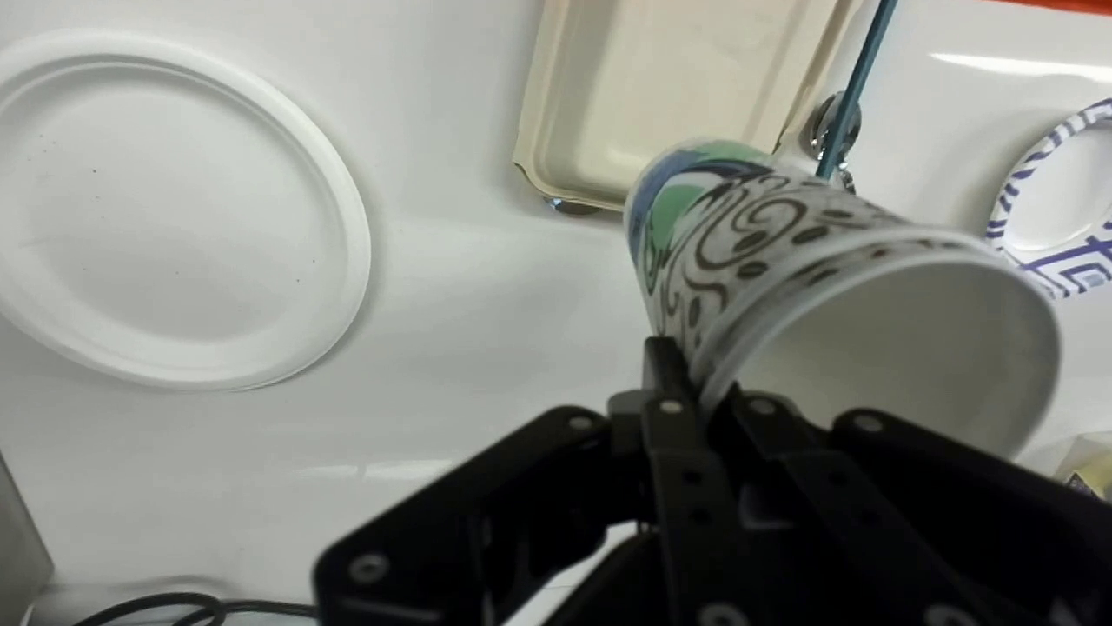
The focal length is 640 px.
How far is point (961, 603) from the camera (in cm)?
7.1
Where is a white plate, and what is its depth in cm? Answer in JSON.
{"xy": [174, 216], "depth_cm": 38.6}
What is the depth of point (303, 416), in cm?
47.7
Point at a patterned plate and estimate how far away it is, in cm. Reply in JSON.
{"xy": [1060, 191], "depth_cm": 45.7}
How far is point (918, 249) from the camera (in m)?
0.13
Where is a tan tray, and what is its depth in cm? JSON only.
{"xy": [668, 77], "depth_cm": 31.4}
